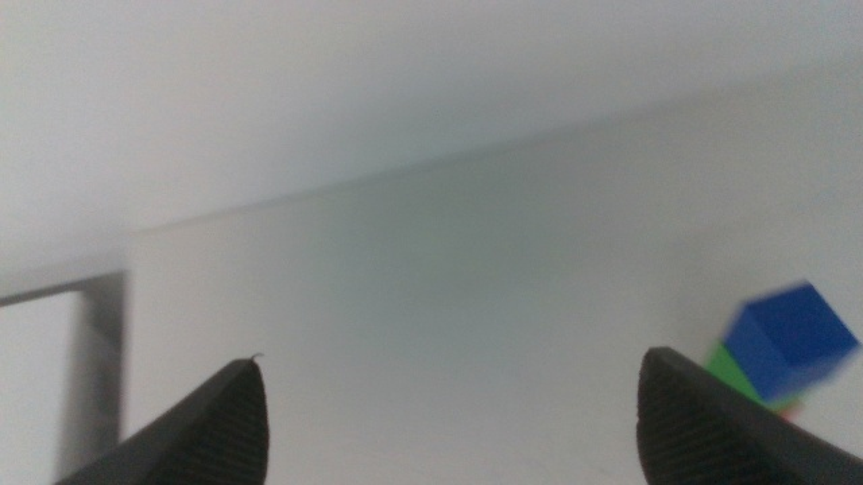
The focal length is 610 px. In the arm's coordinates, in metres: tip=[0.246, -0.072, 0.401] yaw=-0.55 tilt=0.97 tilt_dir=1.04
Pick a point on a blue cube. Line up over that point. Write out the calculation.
Blue cube: pixel (793, 336)
Spot straight below the gripper: below the picture
Offset right in the picture ≈ 0.209 m
Offset up in the picture ≈ 0.121 m
Picture right, in the arm's axes = (cos(yaw), sin(yaw)) = (cos(-0.55), sin(-0.55)) = (0.853, -0.523)
Picture up, in the arm's axes = (-sin(yaw), cos(yaw)) = (0.523, 0.853)
Move = offset right × picture right + offset up × picture up = 0.209 × (0.853, -0.523) + 0.121 × (0.523, 0.853) = (0.242, -0.006) m
Goal = tip + move = (0.246, -0.072) + (0.242, -0.006) = (0.488, -0.078) m
Length of the move = √(0.242² + (-0.006)²) = 0.242 m
Lined up already (within 0.02 m)? 0.242 ≥ 0.02, so no
